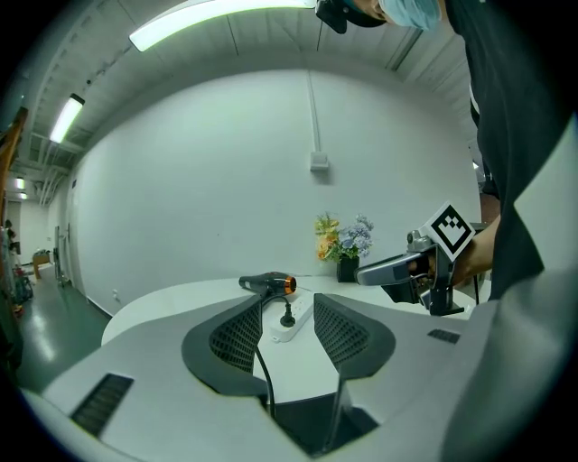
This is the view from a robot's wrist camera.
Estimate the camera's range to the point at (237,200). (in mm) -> 697
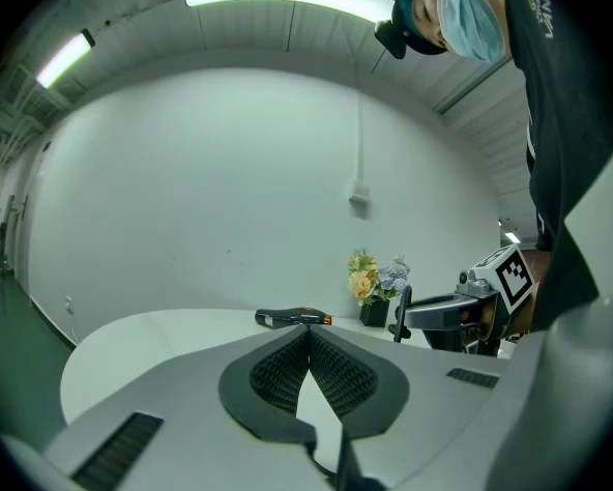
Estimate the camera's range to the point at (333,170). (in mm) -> 753
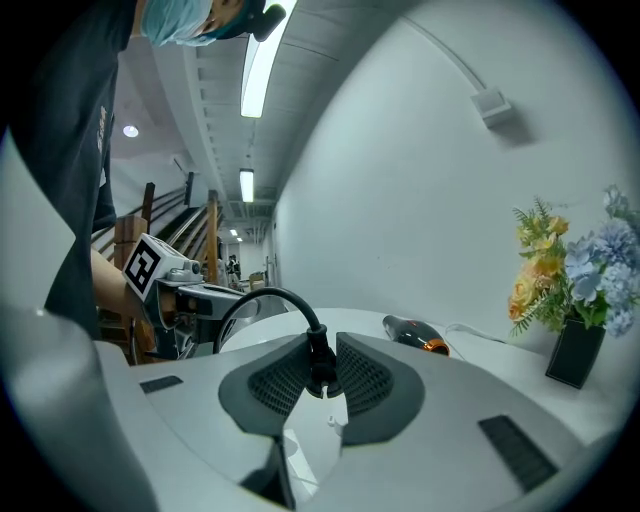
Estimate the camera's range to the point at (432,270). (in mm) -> 427
